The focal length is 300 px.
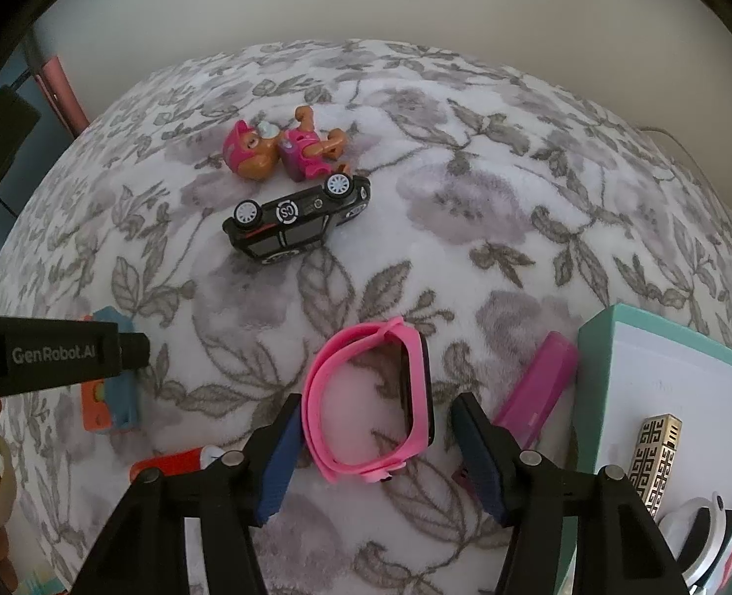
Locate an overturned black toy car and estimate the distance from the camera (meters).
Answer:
(299, 217), 0.129 meters

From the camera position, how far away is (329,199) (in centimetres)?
13.0

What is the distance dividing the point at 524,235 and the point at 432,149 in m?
0.07

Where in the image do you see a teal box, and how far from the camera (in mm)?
(604, 328), 97 mm

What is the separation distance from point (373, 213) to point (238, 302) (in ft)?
0.28

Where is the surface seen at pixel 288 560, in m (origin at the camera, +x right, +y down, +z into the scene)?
(-0.035, 0.110, 0.089)

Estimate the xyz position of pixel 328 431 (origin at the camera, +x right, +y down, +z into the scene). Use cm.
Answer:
(-1.6, 5.4, 11.4)

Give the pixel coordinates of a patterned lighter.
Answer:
(656, 461)

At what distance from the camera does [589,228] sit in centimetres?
14.4

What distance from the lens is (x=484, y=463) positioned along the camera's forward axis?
0.07 metres

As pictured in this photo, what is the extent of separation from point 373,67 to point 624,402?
0.35 metres

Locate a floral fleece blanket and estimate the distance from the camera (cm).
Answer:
[496, 219], 15.3 cm

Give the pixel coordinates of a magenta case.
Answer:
(535, 387)

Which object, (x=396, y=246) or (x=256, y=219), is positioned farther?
(x=396, y=246)

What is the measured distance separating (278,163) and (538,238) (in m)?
0.17

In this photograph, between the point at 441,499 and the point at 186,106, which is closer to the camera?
the point at 441,499

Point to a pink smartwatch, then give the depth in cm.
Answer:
(373, 402), 11.8 cm

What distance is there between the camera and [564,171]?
6.69 inches

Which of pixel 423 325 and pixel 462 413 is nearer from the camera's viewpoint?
pixel 462 413

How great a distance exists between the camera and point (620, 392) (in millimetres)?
105

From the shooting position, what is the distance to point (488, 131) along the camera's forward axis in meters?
0.19

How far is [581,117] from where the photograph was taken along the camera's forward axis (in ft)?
0.69

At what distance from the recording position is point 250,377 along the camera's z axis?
0.412 ft
